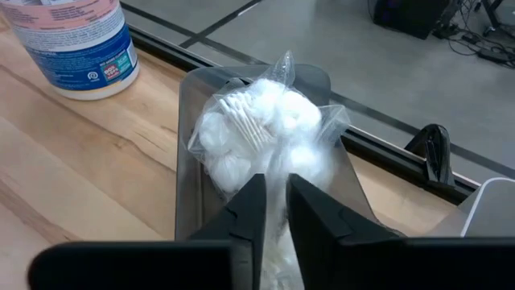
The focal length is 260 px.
For the TCP to aim directly at the bottle @ 72,31, the required in-plane correction is 19 cm to the left and 7 cm up.
To be level with the bottle @ 72,31, the gripper must still advance 18 cm.
